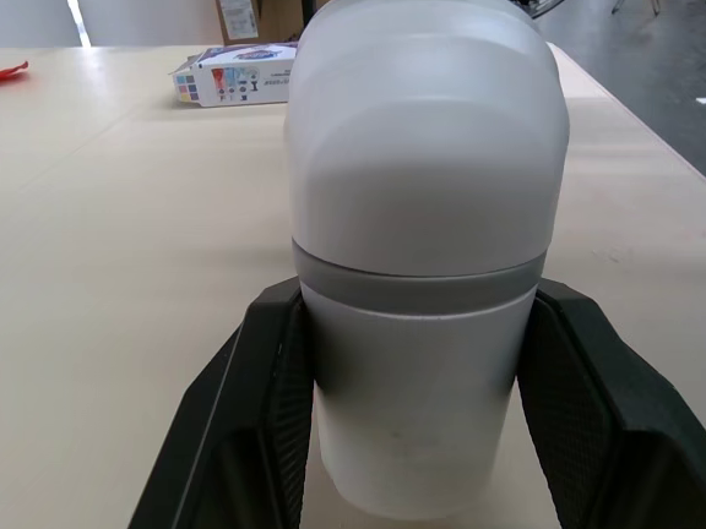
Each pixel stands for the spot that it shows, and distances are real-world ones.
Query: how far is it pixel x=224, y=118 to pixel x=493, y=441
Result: It's about 31.5 cm.
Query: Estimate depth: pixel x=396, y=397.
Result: 7.9 cm from the camera.
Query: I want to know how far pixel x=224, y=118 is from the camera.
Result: About 34.7 cm from the camera.
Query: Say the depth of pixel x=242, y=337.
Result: Estimated at 7.3 cm.
